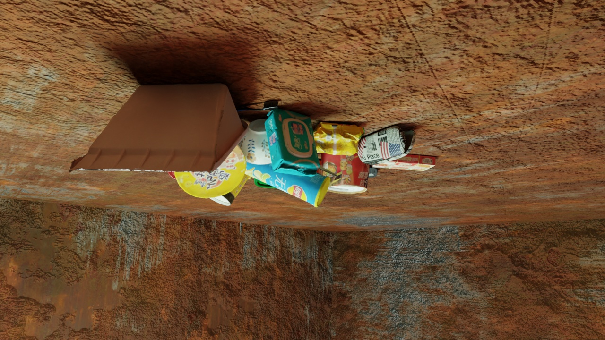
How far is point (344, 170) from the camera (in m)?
1.039
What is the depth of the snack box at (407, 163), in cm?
116.3
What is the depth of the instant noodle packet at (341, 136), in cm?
95.2
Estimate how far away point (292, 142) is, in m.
0.820
